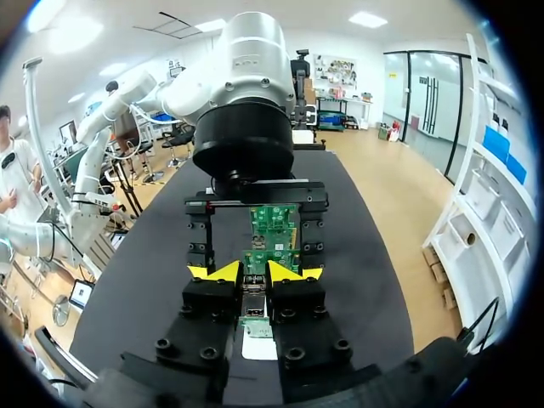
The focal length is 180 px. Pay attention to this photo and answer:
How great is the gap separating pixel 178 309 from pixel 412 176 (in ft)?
9.29

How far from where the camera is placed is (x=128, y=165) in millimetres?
2537

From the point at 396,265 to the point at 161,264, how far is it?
1.40m

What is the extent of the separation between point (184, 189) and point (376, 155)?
9.232 feet

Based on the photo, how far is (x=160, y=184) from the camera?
2.29m

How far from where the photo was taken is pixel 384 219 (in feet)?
4.35

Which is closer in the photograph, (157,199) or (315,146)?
(157,199)

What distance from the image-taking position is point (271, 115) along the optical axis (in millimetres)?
95

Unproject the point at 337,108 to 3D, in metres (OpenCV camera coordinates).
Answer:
(1.763, -2.066, 3.480)

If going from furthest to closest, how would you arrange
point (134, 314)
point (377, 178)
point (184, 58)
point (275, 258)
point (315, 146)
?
1. point (184, 58)
2. point (315, 146)
3. point (377, 178)
4. point (134, 314)
5. point (275, 258)

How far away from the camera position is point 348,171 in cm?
202.3

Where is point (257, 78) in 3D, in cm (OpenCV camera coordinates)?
(-0.3, -11.4, 14.4)

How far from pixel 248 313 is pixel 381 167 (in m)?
2.62

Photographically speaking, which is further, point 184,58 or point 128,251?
point 184,58

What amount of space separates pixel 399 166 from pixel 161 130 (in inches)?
210.02

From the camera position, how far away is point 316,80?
3201 mm

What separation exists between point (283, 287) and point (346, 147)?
10.003 feet

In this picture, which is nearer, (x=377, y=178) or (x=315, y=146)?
(x=377, y=178)

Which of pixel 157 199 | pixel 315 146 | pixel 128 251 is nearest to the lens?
pixel 128 251

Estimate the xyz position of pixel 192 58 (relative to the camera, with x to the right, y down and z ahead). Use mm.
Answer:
(-1639, -3361, 3090)

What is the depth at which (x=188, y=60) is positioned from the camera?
10.253 feet

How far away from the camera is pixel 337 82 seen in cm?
316.0

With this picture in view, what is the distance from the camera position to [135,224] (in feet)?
1.48
